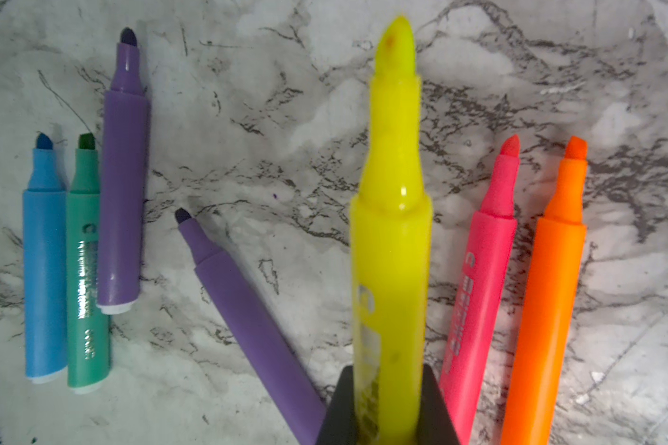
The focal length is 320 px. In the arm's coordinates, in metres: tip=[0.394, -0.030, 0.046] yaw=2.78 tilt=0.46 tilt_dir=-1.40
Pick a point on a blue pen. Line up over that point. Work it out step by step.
Blue pen: pixel (44, 195)
Where the gripper would land: (404, 322)
Gap right in the image ≈ -0.178 m
Gap up in the image ≈ 0.048 m
Image right, in the arm's axes = (cos(yaw), sin(yaw)) = (cos(2.78), sin(2.78)) = (-0.935, 0.354)
Image up, in the arm's axes = (-sin(yaw), cos(yaw)) = (-0.354, -0.935)
Move = gap right × image right + gap up × image up = -0.178 × (-0.935, 0.354) + 0.048 × (-0.354, -0.935) = (0.149, -0.108) m
Target = tip + move = (0.394, -0.030) + (0.149, -0.108) = (0.543, -0.138) m
Distance to move = √(0.149² + (-0.108)²) = 0.184 m
Lined up before moving (within 0.02 m)? 0.184 ≥ 0.02, so no
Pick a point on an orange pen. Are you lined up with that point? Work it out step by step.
Orange pen: pixel (559, 240)
Where the gripper would land: (404, 322)
Gap right in the image ≈ 0.053 m
Gap up in the image ≈ 0.037 m
Image right, in the arm's axes = (cos(yaw), sin(yaw)) = (cos(2.78), sin(2.78)) = (-0.935, 0.354)
Image up, in the arm's axes = (-sin(yaw), cos(yaw)) = (-0.354, -0.935)
Move = gap right × image right + gap up × image up = 0.053 × (-0.935, 0.354) + 0.037 × (-0.354, -0.935) = (-0.063, -0.016) m
Target = tip + move = (0.394, -0.030) + (-0.063, -0.016) = (0.331, -0.046) m
Distance to move = √((-0.063)² + (-0.016)²) = 0.065 m
Lined up (within 0.02 m)? 0.065 ≥ 0.02, so no
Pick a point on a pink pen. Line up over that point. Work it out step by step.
Pink pen: pixel (493, 227)
Where the gripper would land: (404, 322)
Gap right in the image ≈ 0.033 m
Gap up in the image ≈ 0.040 m
Image right, in the arm's axes = (cos(yaw), sin(yaw)) = (cos(2.78), sin(2.78)) = (-0.935, 0.354)
Image up, in the arm's axes = (-sin(yaw), cos(yaw)) = (-0.354, -0.935)
Move = gap right × image right + gap up × image up = 0.033 × (-0.935, 0.354) + 0.040 × (-0.354, -0.935) = (-0.045, -0.026) m
Target = tip + move = (0.394, -0.030) + (-0.045, -0.026) = (0.349, -0.056) m
Distance to move = √((-0.045)² + (-0.026)²) = 0.052 m
Lined up before moving (within 0.02 m)? 0.052 ≥ 0.02, so no
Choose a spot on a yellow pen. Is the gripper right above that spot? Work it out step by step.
Yellow pen: pixel (386, 243)
Where the gripper would land: (404, 322)
Gap right in the image ≈ 0.010 m, after correcting for the viewing angle (in raw pixels, the point is left of the landing spot)
Gap up in the image ≈ 0.047 m
Image right, in the arm's axes = (cos(yaw), sin(yaw)) = (cos(2.78), sin(2.78)) = (-0.935, 0.354)
Image up, in the arm's axes = (-sin(yaw), cos(yaw)) = (-0.354, -0.935)
Move = gap right × image right + gap up × image up = 0.010 × (-0.935, 0.354) + 0.047 × (-0.354, -0.935) = (-0.026, -0.040) m
Target = tip + move = (0.394, -0.030) + (-0.026, -0.040) = (0.368, -0.070) m
Distance to move = √((-0.026)² + (-0.040)²) = 0.048 m
Lined up (within 0.02 m)? 0.048 ≥ 0.02, so no
